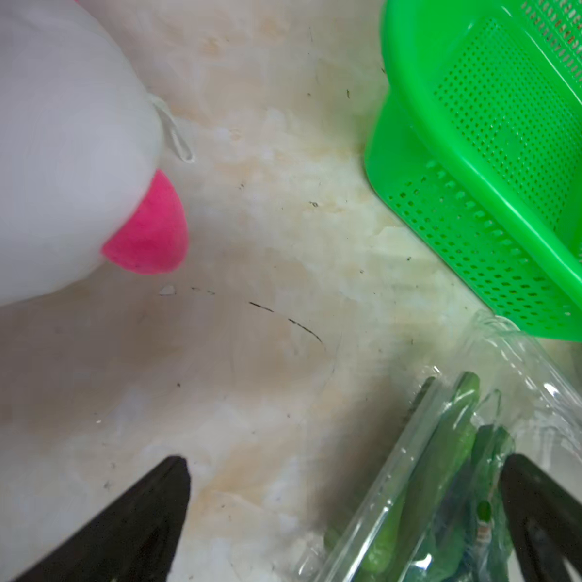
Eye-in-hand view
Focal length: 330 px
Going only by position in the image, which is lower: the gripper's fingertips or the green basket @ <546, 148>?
The gripper's fingertips.
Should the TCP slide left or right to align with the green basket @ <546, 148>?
Right.
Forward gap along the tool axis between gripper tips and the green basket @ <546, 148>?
296 mm.
